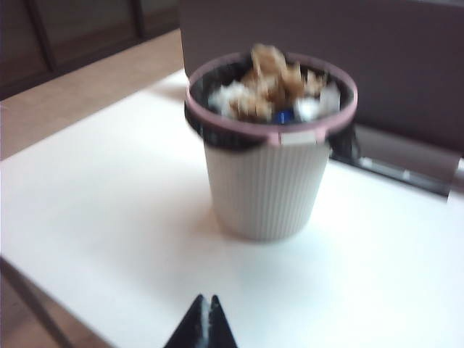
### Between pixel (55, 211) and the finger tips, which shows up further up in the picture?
pixel (55, 211)

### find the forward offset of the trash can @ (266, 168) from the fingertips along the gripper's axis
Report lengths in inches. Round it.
13 inches

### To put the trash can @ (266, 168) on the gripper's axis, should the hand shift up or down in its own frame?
down

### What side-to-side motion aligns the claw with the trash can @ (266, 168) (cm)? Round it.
4 centimeters to the right

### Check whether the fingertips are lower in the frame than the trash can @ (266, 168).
yes

